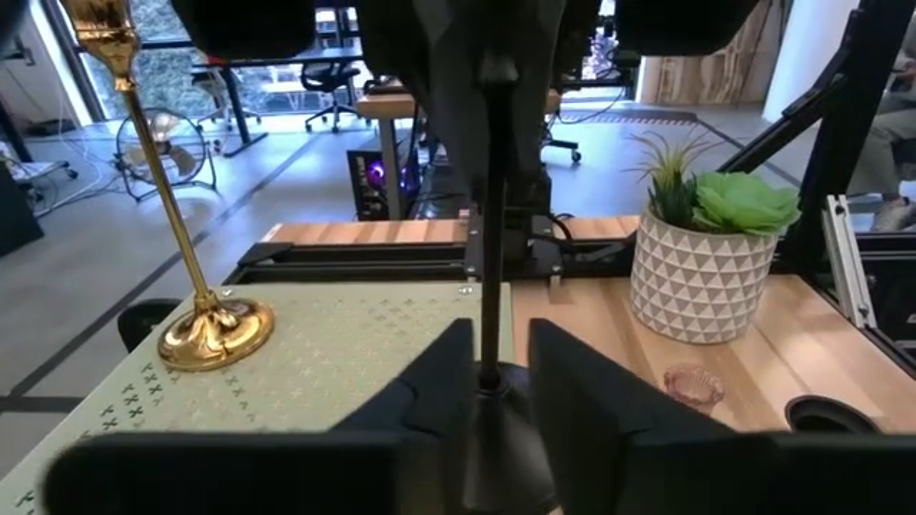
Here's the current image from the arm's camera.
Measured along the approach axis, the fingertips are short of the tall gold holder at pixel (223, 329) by 0.156 m.
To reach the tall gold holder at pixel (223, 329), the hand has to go left.
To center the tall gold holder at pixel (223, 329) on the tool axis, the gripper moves 0.157 m left and 0.080 m down.
